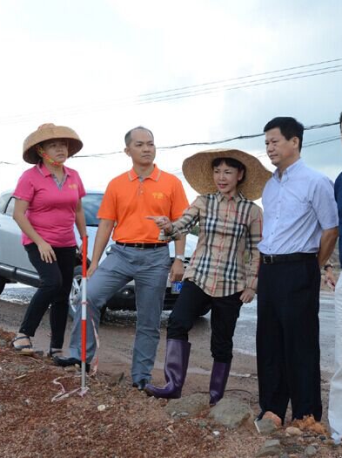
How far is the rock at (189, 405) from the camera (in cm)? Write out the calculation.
Opposite edges: (165, 410), (208, 401)
Real size ≈ 29.5 cm
Size in pixels = √((208 - 165)² + (410 - 401)²) = 44 px
Focal length ≈ 660 px
Depth = focal length × real size / size in pixels = 660 × 29.5 / 44 = 442.5 cm
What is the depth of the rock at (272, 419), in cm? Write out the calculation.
Opposite edges: (263, 413), (282, 424)
Real size ≈ 15.1 cm
Size in pixels = √((282 - 263)² + (424 - 413)²) = 22 px
Depth = focal length × real size / size in pixels = 660 × 15.1 / 22 = 453.0 cm
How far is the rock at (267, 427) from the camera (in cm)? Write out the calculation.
Opposite edges: (255, 426), (276, 426)
Real size ≈ 13.6 cm
Size in pixels = 276 - 255 = 21 px
Depth = focal length × real size / size in pixels = 660 × 13.6 / 21 = 427.4 cm
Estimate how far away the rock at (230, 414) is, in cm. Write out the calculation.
Opposite edges: (209, 413), (251, 413)
Real size ≈ 26.6 cm
Size in pixels = 251 - 209 = 42 px
Depth = focal length × real size / size in pixels = 660 × 26.6 / 42 = 418.0 cm
